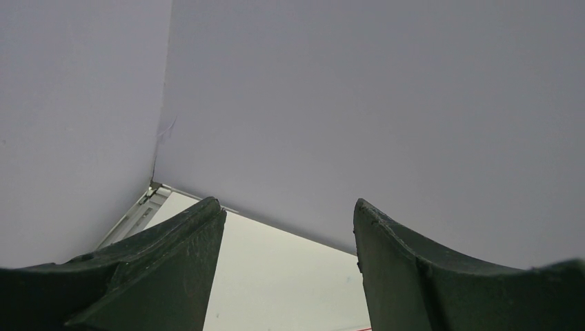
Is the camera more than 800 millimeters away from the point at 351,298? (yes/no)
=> No.
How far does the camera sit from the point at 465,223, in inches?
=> 24.9 inches.
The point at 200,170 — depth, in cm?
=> 67.2 centimeters.
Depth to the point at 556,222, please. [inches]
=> 23.5 inches.
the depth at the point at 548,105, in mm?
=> 480 millimeters.
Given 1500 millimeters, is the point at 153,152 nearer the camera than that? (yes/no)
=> Yes.
